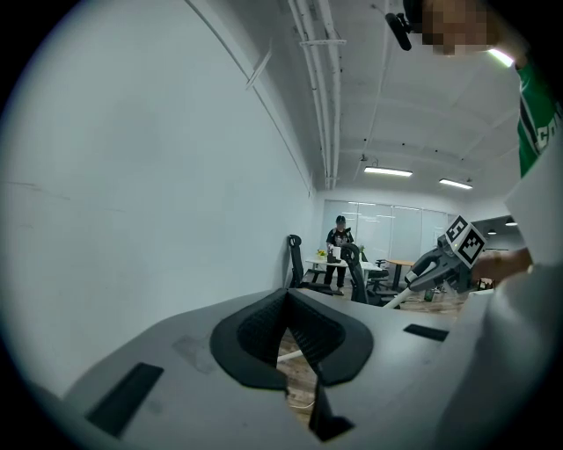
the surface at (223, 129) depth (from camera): 54.2 centimeters
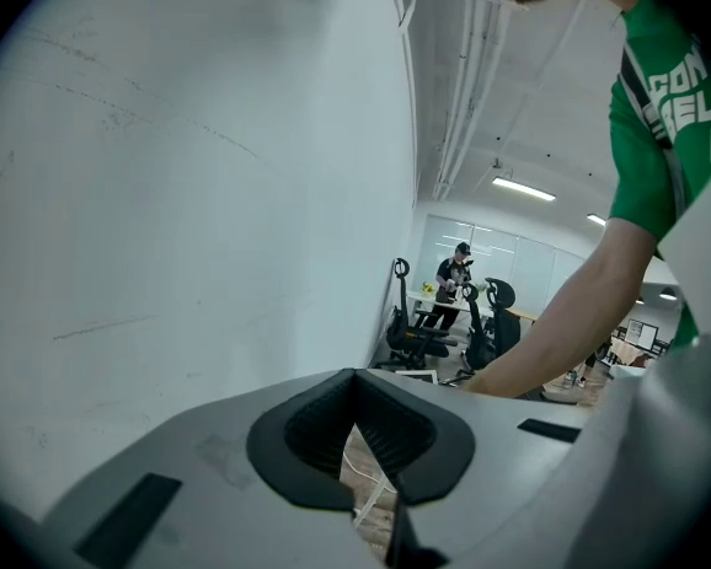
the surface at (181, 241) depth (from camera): 10.9 centimeters
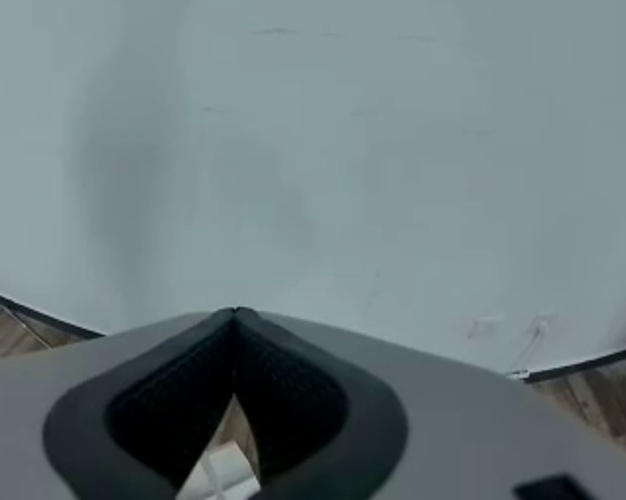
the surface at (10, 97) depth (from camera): 52.0 centimeters
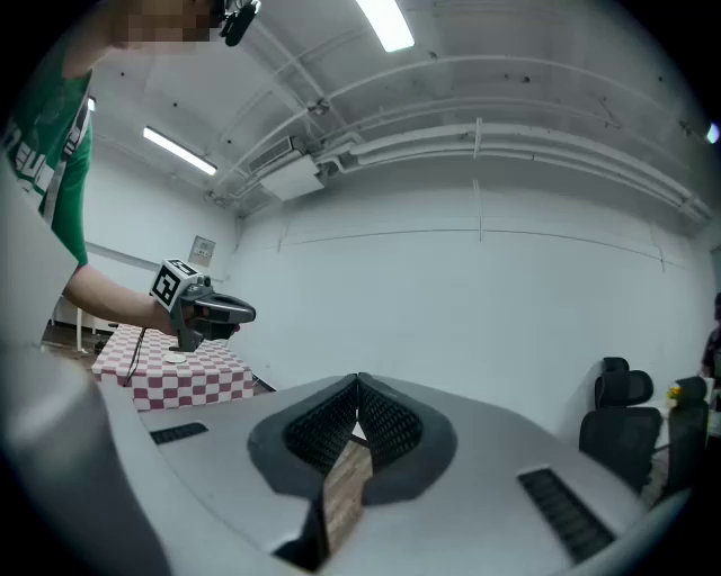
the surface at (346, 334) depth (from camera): 160.3 centimeters
